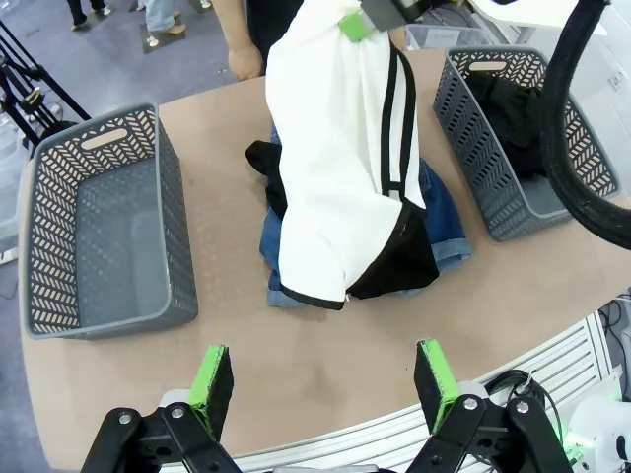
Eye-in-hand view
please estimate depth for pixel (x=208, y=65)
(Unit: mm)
Somewhere near 1765 mm.

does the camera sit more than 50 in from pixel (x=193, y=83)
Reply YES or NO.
YES

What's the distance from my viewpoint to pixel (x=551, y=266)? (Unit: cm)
I'd estimate 49.2 cm.

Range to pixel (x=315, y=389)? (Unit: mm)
Approximately 439 mm.

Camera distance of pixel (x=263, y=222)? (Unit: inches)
Around 20.3 in.

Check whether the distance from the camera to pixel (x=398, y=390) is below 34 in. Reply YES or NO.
YES

